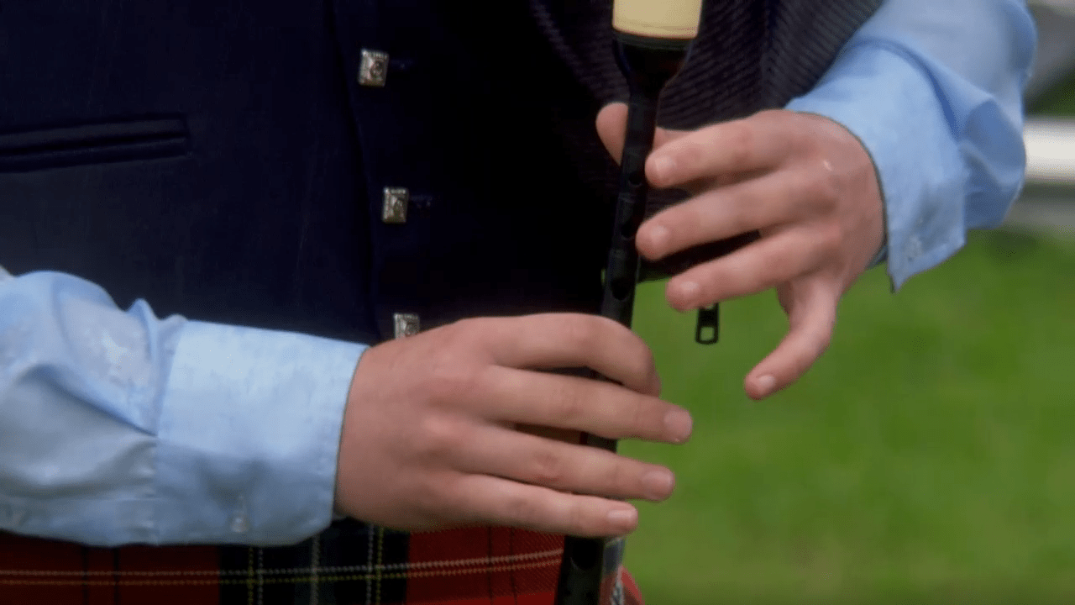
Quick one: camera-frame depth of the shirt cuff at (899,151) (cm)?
Around 107.6 centimeters.
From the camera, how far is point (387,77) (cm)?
Around 107.1 centimeters.
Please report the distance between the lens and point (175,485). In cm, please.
Around 101.7 centimeters.
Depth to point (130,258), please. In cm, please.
Around 105.8 centimeters.
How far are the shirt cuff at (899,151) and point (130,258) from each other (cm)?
Around 34.3 centimeters.
